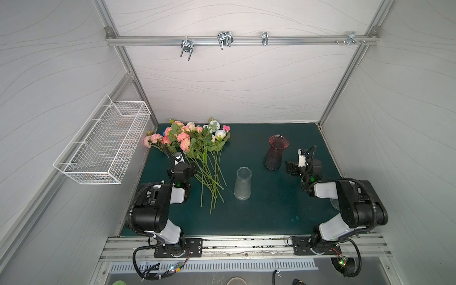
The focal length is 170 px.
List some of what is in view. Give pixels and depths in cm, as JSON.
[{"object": "red ribbed glass vase", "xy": [273, 162], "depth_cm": 95.0}]
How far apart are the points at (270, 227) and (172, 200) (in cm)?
48.6
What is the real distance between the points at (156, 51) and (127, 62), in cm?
16.3
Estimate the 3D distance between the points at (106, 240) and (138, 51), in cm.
91.4
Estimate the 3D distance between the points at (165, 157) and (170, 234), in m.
0.28
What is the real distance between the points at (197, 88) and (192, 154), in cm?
40.8
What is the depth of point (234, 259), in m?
0.73
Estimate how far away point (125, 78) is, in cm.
90.7
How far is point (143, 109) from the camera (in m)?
0.78
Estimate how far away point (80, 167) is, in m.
0.61
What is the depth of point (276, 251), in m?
0.74
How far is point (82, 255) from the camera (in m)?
0.64
